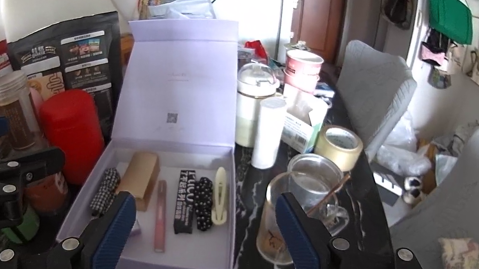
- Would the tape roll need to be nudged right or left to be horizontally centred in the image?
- Left
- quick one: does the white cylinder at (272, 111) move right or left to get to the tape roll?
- Right
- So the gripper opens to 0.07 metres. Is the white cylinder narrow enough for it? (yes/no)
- Yes
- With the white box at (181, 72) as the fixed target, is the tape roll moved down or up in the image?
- Up
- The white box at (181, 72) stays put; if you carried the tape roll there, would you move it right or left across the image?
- Left
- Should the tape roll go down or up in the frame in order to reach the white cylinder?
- Up
